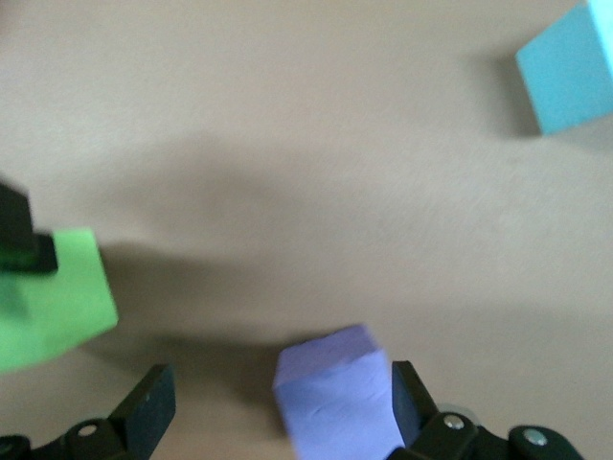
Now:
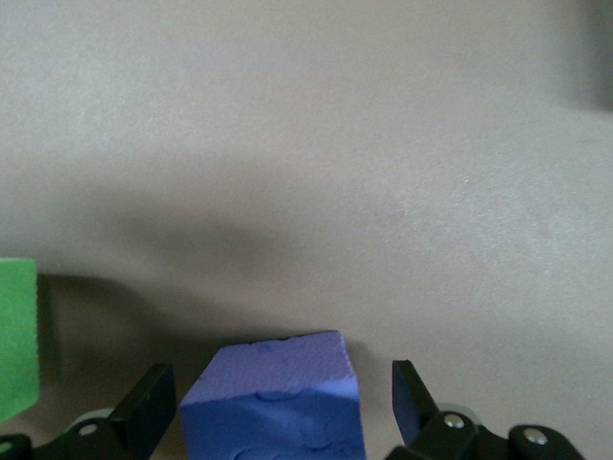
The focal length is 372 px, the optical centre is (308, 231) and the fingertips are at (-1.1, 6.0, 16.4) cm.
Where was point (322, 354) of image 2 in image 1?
[355, 341]
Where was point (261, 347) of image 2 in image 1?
[311, 345]
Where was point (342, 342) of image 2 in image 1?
[368, 330]
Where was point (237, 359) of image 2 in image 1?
[298, 354]
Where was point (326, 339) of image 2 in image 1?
[356, 330]
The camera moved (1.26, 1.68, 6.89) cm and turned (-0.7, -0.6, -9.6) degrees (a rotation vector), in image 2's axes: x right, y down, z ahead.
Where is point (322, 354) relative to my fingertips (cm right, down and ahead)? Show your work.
Same point in image 1: (355, 341)
Lens distortion: small
With the camera's turn undone = (355, 341) rotated by (0.7, 0.6, 9.6) degrees = (340, 343)
Disparity in x = 340 - 322 = 18 px
Pixels from centre = 340 - 308 = 32 px
Depth = (focal length * move right - pixels from centre * move ahead) / disparity = (372 * 1.26 - 32 * 6.89) / 18 = (468.72 - 220.48) / 18 = 248.24 / 18 = 13.8 cm
Right of the camera = (x - centre x) * depth / focal length = (322 - 308) * 13.8 / 372 = 0.5 cm
Down from the camera = (y - centre y) * depth / focal length = (354 - 231) * 13.8 / 372 = 4.6 cm
Offset = (right, down, depth) - fingertips = (0.5, 4.6, 13.8) - (-1.1, 6.0, 16.4) = (1.6, -1.4, -2.6) cm
Between the fingers? maybe
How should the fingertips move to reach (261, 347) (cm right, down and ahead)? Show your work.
Same point in image 1: (311, 345)
Lens distortion: small
With the camera's turn undone = (311, 345) rotated by (0.7, 0.6, 9.6) degrees = (296, 339)
Disparity in x = 296 - 261 = 35 px
Pixels from centre = 296 - 308 = -12 px
Depth = (focal length * move right - pixels from centre * move ahead) / disparity = (372 * 1.26 - (-12) * 6.89) / 35 = (468.72 - (-82.68)) / 35 = 551.4 / 35 = 15.8 cm
Right of the camera = (x - centre x) * depth / focal length = (261 - 308) * 15.8 / 372 = -2.0 cm
Down from the camera = (y - centre y) * depth / focal length = (347 - 231) * 15.8 / 372 = 4.9 cm
Offset = (right, down, depth) - fingertips = (-2.0, 4.9, 15.8) - (-1.1, 6.0, 16.4) = (-0.9, -1.1, -0.6) cm
Between the fingers? maybe
